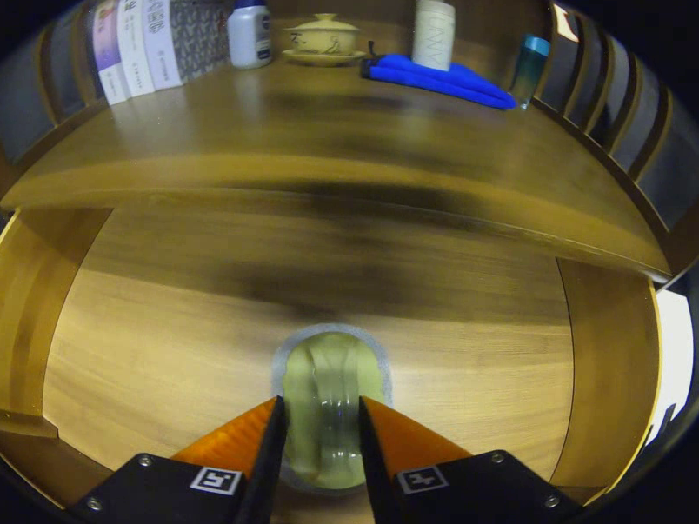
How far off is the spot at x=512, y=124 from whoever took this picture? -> approx. 18 cm
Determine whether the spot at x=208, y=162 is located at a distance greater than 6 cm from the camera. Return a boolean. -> true
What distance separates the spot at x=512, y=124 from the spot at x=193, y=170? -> approx. 24 cm
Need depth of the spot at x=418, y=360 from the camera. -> approx. 18 cm
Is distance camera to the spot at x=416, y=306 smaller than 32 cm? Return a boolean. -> true
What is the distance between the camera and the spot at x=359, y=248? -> approx. 23 cm
